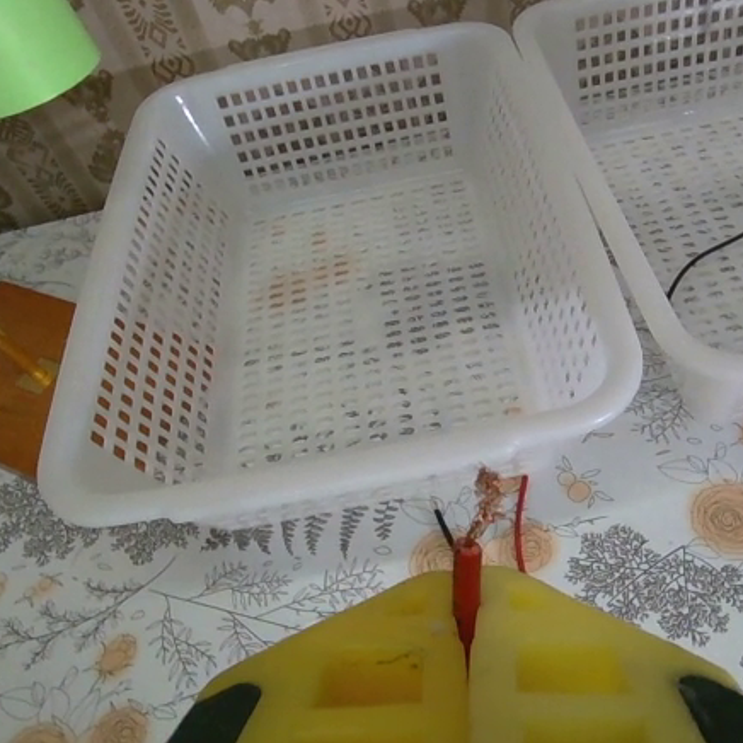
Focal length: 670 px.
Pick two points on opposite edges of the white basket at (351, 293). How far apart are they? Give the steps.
True size ~ 26.5 cm
Opposite edges: (71, 328), (593, 227)
Size in pixels = sqrt((593 - 71)**2 + (328 - 227)**2) = 532 px
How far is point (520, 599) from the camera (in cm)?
8.2
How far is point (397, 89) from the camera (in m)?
0.490
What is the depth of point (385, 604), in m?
0.081
